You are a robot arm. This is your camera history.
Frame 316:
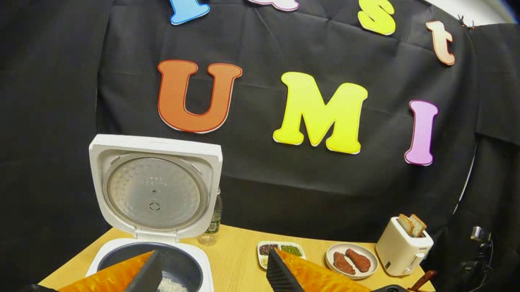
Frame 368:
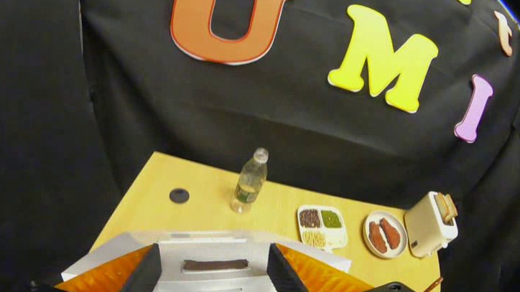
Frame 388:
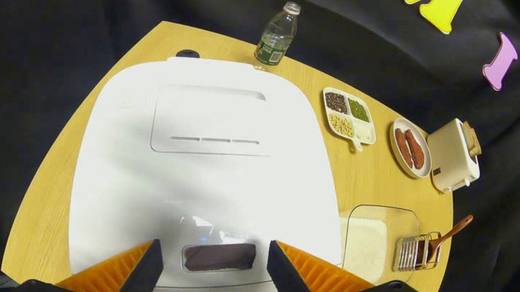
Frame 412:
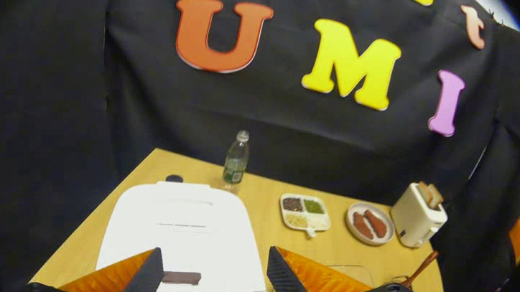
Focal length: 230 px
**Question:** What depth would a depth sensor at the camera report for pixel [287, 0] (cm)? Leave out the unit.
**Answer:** 58.7

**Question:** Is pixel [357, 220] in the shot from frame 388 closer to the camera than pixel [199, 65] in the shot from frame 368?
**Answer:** yes

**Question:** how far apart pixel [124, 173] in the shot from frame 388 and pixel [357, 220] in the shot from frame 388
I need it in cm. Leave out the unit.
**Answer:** 37.7

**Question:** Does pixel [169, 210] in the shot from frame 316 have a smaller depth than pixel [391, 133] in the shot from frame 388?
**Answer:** yes

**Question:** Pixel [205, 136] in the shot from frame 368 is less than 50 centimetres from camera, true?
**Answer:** no

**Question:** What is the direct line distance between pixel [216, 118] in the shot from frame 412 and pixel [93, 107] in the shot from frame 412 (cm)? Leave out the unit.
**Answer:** 44.6

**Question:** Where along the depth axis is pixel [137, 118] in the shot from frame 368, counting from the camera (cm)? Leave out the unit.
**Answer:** 63.9

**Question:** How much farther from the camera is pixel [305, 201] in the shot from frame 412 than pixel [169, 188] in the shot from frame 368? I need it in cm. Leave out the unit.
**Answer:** 11.5

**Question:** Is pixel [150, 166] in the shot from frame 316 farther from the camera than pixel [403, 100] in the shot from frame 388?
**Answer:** no

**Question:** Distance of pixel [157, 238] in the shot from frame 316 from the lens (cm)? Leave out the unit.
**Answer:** 40.9

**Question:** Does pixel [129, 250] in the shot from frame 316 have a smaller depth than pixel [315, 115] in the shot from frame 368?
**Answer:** yes

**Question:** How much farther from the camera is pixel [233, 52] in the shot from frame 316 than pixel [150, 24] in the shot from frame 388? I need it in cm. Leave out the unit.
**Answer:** 21.5

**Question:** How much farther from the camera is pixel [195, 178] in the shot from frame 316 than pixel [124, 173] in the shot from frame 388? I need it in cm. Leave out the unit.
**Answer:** 21.6

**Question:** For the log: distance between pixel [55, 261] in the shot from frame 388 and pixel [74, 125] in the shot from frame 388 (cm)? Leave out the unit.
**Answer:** 26.0

